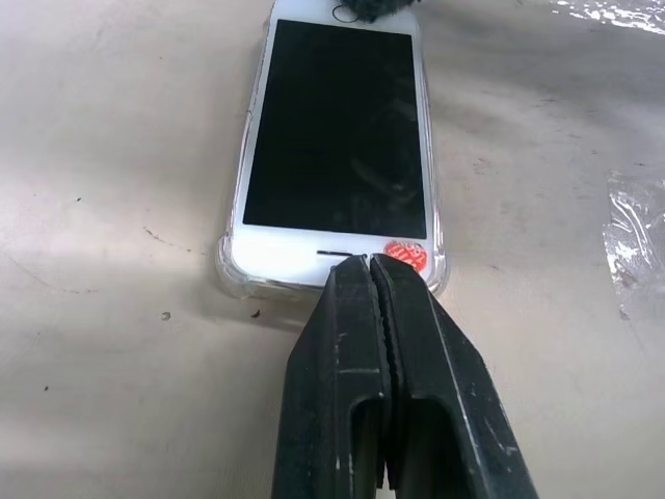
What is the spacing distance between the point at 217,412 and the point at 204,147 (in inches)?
3.10

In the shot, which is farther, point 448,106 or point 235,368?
point 448,106

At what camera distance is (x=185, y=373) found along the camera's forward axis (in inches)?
3.91

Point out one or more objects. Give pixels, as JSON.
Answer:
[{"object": "small red sticker", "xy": [406, 254]}, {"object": "clear plastic phone case", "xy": [224, 269]}]

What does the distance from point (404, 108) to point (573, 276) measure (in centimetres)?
7.2

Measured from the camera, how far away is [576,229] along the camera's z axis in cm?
12.8

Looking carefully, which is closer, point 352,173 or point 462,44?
point 352,173

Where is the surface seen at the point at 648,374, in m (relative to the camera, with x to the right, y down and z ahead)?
(0.086, 0.034, 0.110)

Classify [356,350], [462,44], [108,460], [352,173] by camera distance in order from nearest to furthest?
[356,350] → [108,460] → [352,173] → [462,44]

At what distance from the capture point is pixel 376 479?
0.065 meters

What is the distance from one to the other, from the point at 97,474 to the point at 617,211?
0.163m

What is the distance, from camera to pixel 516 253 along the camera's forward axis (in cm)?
12.2

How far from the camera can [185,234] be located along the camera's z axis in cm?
11.5

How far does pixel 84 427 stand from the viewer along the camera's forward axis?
9.2 cm

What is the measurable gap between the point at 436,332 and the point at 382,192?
0.192 ft

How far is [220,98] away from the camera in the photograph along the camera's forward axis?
0.450 feet

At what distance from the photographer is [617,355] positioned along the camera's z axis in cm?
11.1

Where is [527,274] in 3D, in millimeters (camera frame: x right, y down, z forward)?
(57, 7, 119)
